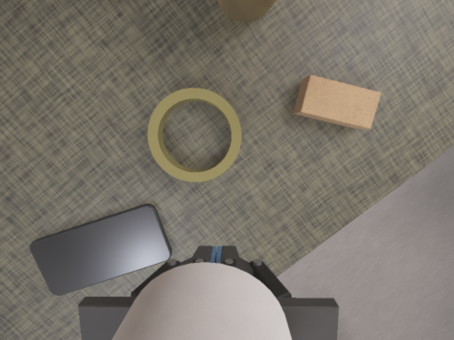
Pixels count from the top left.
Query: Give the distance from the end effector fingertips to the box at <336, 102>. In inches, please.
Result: 7.8 inches
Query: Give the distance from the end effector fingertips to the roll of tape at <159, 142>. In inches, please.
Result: 5.7 inches
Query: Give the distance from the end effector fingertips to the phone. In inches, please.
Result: 7.6 inches
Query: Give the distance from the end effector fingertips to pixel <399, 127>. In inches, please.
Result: 10.5 inches
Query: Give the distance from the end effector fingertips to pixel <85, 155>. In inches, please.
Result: 8.1 inches
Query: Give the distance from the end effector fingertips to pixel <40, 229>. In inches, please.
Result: 9.8 inches
